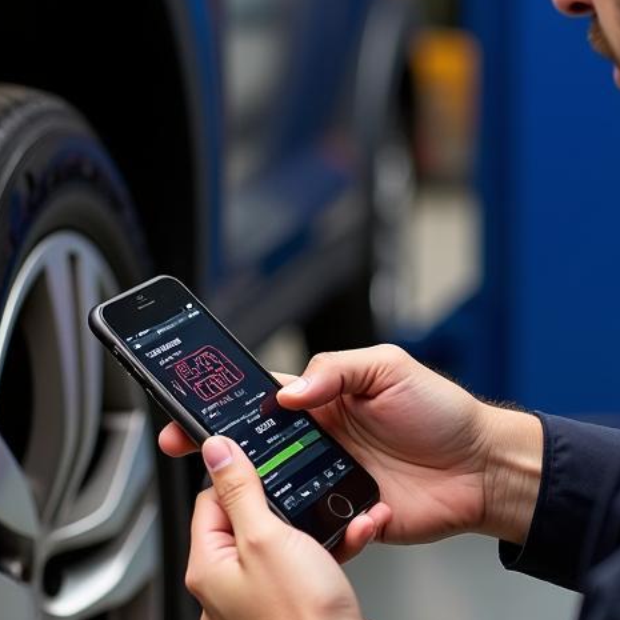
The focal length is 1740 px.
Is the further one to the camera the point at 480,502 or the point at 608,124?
the point at 608,124

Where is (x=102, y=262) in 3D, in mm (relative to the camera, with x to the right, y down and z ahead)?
(-164, -38, 1377)

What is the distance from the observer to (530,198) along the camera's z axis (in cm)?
306

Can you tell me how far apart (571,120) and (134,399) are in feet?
5.76

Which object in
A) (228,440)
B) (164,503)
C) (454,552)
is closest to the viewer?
(228,440)

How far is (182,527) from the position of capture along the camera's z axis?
1534mm

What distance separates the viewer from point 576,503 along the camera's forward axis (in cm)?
113

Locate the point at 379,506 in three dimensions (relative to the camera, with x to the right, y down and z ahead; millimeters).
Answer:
(44, 123, 1102)

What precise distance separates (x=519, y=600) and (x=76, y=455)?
4.22 feet

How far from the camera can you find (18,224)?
1.19 m

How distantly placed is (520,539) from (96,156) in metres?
0.46

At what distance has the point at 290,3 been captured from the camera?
231cm

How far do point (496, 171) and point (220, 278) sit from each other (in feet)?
4.44

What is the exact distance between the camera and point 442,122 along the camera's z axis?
286 inches

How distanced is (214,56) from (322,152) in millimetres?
893

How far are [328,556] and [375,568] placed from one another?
5.67 ft

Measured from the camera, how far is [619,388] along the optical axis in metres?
3.09

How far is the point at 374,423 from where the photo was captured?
3.79 feet

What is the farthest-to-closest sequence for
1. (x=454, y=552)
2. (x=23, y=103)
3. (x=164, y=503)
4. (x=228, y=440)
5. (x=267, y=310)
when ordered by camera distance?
(x=454, y=552), (x=267, y=310), (x=164, y=503), (x=23, y=103), (x=228, y=440)

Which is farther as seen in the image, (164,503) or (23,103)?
(164,503)

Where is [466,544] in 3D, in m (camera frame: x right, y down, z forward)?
(0.25, 0.37, 2.76)

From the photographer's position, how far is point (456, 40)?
7.58 metres
